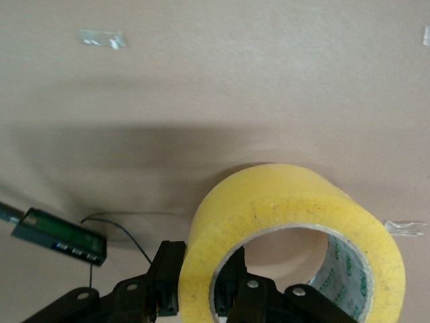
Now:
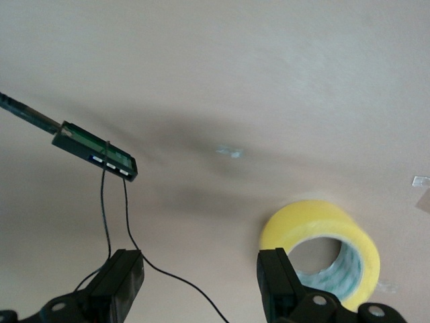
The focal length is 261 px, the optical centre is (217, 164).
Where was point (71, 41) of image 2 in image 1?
out of view
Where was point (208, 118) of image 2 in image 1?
out of view
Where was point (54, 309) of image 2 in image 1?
on the gripper
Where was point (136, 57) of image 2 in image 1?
out of view
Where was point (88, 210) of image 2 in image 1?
out of view
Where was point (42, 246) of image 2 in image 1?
out of view
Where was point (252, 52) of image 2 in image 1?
out of view
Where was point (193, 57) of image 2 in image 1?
out of view
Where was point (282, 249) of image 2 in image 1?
on the gripper
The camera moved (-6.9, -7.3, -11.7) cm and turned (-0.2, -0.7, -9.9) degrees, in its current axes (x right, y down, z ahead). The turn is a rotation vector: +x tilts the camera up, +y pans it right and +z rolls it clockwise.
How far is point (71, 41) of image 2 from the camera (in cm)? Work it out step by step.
In image 1: out of view, so can't triangulate
Estimated depth ≈ 25.5 cm
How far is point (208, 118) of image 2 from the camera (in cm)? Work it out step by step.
In image 1: out of view, so can't triangulate
Estimated depth ≈ 26.7 cm
